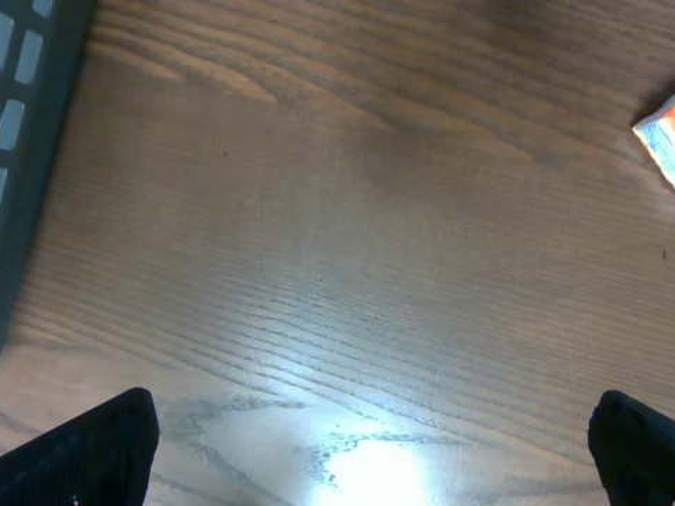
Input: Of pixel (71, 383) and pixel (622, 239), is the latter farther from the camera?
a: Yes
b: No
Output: b
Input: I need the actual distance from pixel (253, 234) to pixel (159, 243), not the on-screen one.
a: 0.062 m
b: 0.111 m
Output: a
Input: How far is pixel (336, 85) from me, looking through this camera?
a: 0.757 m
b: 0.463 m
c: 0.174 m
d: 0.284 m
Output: d
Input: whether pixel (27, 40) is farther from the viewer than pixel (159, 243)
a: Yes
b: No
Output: b
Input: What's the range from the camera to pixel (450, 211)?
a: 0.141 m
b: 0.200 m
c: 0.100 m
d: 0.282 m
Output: d
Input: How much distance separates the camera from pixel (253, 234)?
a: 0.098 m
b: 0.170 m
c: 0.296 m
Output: c
